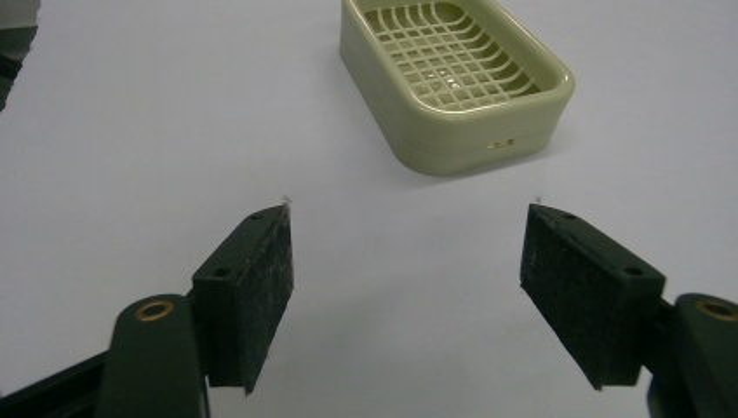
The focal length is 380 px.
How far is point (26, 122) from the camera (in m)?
0.183
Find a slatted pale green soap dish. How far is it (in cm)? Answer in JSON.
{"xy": [462, 82], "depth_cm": 19.0}
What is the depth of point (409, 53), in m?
0.206
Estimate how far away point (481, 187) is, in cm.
17.4
